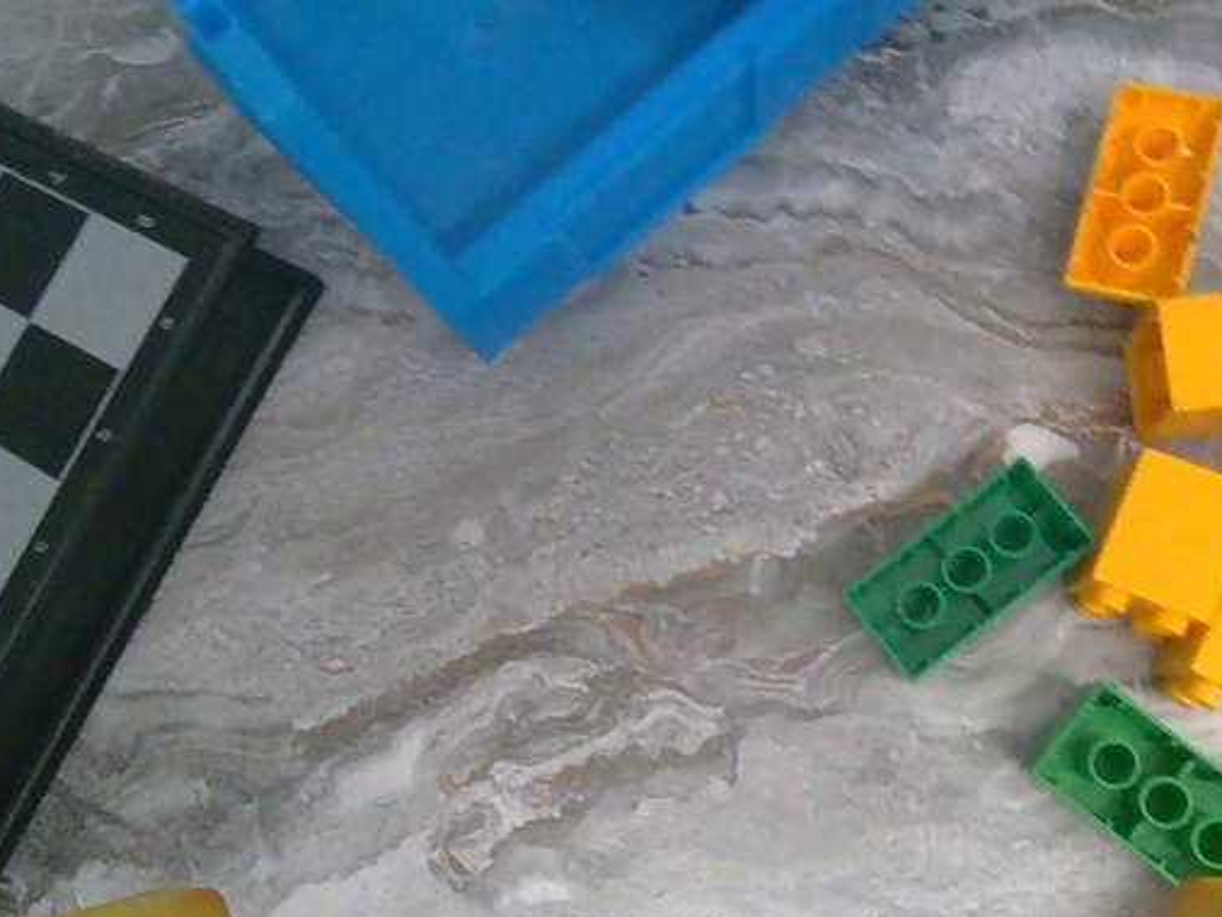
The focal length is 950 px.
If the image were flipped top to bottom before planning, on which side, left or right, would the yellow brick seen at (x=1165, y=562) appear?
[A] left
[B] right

[B]

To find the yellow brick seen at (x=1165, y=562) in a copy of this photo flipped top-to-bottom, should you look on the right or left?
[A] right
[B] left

[A]

